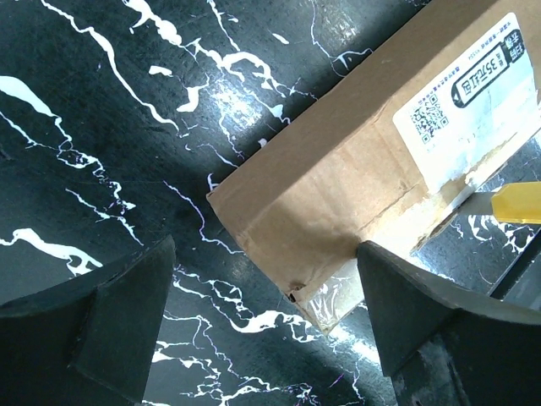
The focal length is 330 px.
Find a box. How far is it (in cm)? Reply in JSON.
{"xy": [376, 164], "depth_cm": 14.4}
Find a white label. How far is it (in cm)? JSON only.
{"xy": [479, 101], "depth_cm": 15.2}
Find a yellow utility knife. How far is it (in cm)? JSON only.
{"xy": [516, 203], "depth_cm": 14.0}
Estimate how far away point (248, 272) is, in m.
0.217
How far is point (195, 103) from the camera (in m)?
0.180
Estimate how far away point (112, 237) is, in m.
0.183
